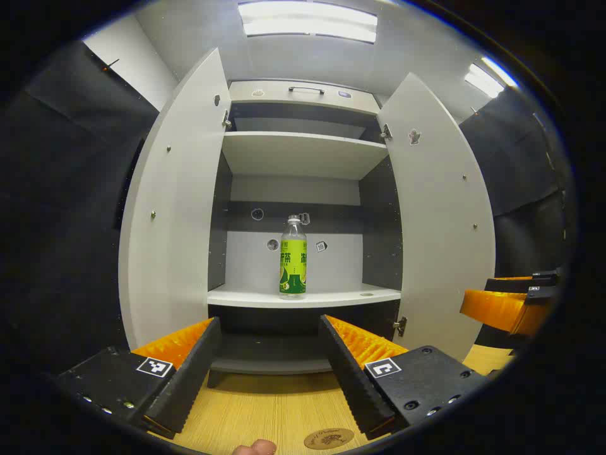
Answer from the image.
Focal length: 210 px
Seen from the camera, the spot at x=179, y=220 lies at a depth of 9.6 inches.
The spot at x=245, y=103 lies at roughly 19.2 inches from the camera.
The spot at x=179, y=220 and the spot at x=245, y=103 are 18.9 inches apart.
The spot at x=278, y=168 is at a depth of 25.1 inches.
